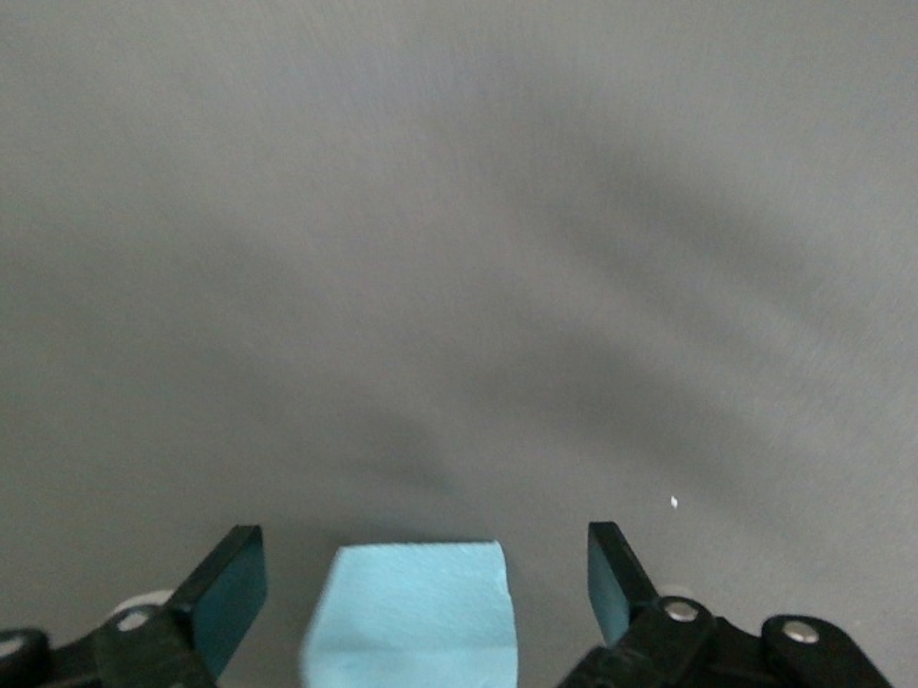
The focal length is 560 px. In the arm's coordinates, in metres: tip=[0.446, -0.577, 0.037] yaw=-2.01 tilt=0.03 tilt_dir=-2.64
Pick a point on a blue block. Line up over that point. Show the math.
Blue block: at (409, 615)
Where the gripper would land: (433, 505)
Error right in the picture ≈ -0.006 m
Error up in the picture ≈ -0.020 m
Picture right, in the arm's axes = (cos(yaw), sin(yaw)) = (cos(-2.01), sin(-2.01)) = (-0.425, -0.905)
Picture up, in the arm's axes = (-sin(yaw), cos(yaw)) = (0.905, -0.425)
Move = error right × picture right + error up × picture up = -0.006 × (-0.425, -0.905) + (-0.020) × (0.905, -0.425) = (-0.016, 0.014) m
Target = tip + move = (0.446, -0.577) + (-0.016, 0.014) = (0.430, -0.563) m
Distance to move = √((-0.016)² + 0.014²) = 0.021 m
Lined up before moving (within 0.02 m)? 0.021 ≥ 0.02, so no
